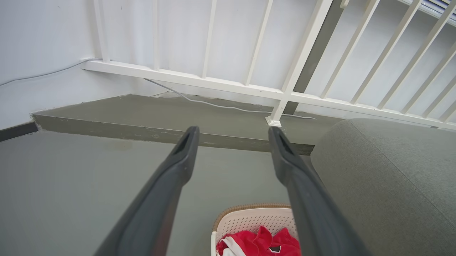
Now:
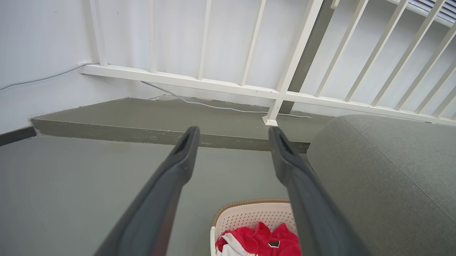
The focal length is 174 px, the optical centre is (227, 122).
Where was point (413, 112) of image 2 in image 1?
[419, 116]
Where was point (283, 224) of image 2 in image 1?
[285, 228]
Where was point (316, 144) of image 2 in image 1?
[321, 147]
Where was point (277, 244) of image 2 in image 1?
[278, 249]
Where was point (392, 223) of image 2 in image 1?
[397, 233]
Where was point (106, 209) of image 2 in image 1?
[106, 208]
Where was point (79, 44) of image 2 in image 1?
[82, 39]
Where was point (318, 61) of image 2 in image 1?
[325, 61]
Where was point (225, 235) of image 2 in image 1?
[225, 239]
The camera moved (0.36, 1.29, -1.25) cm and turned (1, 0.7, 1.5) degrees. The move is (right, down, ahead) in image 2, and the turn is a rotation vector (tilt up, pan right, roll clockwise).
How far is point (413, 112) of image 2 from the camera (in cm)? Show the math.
In image 1: (419, 116)
Lens distortion: too large to triangulate
Estimated depth ≈ 97.6 cm
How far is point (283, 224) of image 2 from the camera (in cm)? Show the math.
In image 1: (285, 228)
Lens distortion: small
With the camera's turn undone = (285, 228) rotated by (-1, -0.7, -1.5) degrees = (286, 230)
Disparity in y = 230 - 224 = 6 px, too small to triangulate
Estimated depth ≈ 49.8 cm
